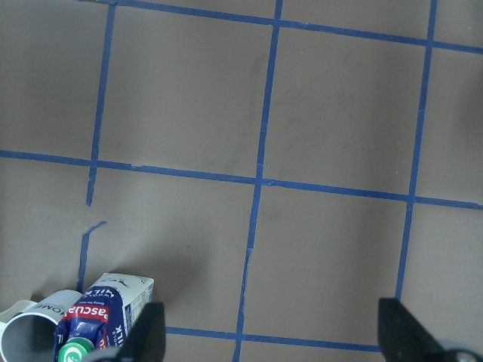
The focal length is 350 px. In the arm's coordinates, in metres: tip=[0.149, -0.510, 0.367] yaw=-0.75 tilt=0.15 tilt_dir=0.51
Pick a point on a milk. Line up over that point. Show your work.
Milk: pixel (94, 320)
Where the gripper would land: (241, 227)
Gap right in the picture: about -0.158 m
Gap up in the picture: about -0.075 m
Picture right, in the arm's axes = (cos(yaw), sin(yaw)) = (cos(-0.75), sin(-0.75)) = (0.732, -0.682)
Picture up, in the arm's axes = (-sin(yaw), cos(yaw)) = (0.682, 0.732)
Move = gap right * picture right + gap up * picture up = -0.158 * (0.732, -0.682) + (-0.075) * (0.682, 0.732) = (-0.167, 0.053) m
Target = tip + move = (0.149, -0.510) + (-0.167, 0.053) = (-0.018, -0.457) m
Length of the move = sqrt((-0.167)^2 + 0.053^2) = 0.175 m
Lined up already (within 0.02 m)? 0.175 >= 0.02, so no
